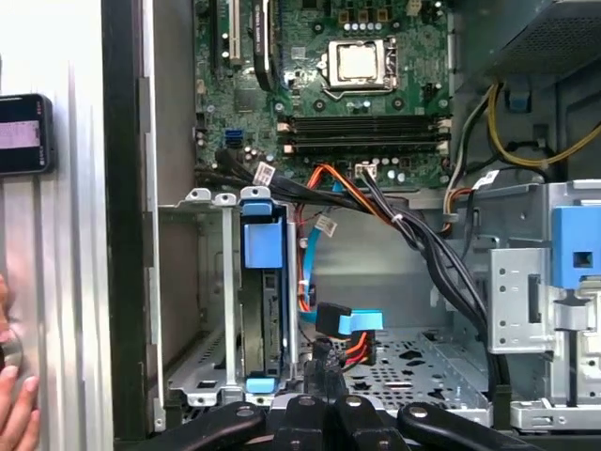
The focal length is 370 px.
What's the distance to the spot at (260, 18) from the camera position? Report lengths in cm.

It's 28.8 centimeters away.

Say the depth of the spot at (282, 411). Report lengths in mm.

Approximately 111 millimeters.

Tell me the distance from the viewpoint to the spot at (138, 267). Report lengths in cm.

The camera is 20.5 centimeters from the spot at (138, 267).

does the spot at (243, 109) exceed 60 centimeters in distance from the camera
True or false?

false

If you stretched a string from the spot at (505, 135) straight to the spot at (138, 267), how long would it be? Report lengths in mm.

The distance is about 351 millimeters.

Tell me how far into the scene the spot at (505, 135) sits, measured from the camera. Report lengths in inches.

14.3 inches from the camera.

